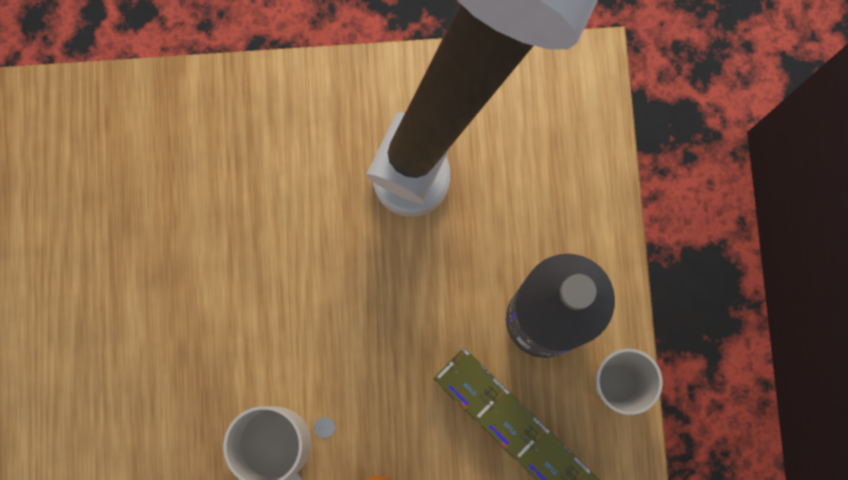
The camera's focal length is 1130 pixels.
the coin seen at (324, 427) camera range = 1.27 metres.
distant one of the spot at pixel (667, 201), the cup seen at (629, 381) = The spot at pixel (667, 201).
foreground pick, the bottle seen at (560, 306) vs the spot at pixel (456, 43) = The spot at pixel (456, 43).
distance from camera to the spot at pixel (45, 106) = 1.33 metres.
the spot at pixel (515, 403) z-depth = 1.23 metres.
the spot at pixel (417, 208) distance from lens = 1.28 metres.
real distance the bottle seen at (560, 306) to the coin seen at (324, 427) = 0.38 metres.
